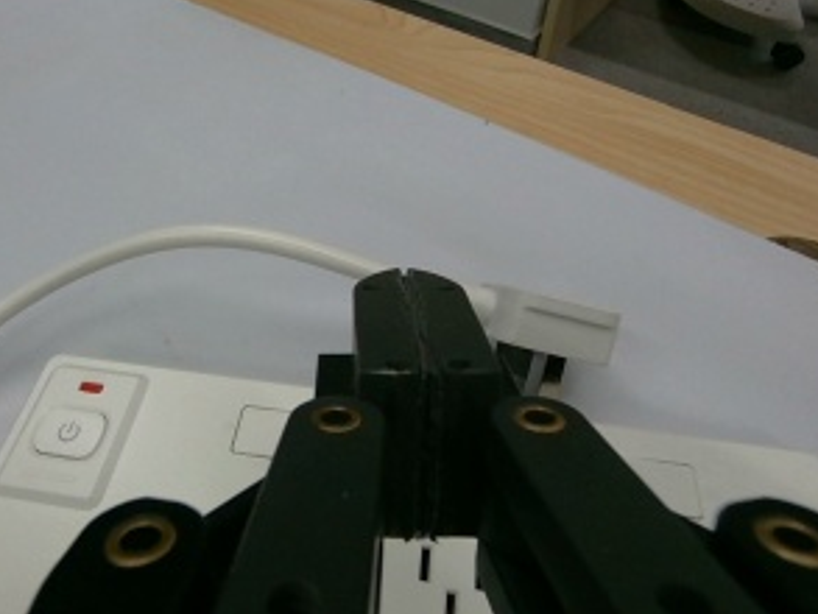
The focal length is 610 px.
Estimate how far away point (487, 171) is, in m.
0.262
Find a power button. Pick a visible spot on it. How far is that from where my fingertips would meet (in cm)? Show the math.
Where the fingertips would meet: at (398, 316), depth ≈ 11.2 cm
Power button: at (71, 428), depth ≈ 16.1 cm
Forward = object depth - fingertip depth = 16.1 - 11.2 = 4.9 cm
Right of the fingertips ≈ -8.3 cm
Down from the fingertips ≈ 3.3 cm
Total distance = √(forward² + right² + down²) = √(4.9² + (-8.3)² + 3.3²) = 10.2 cm
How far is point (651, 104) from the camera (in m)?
0.325
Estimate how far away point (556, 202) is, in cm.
24.9
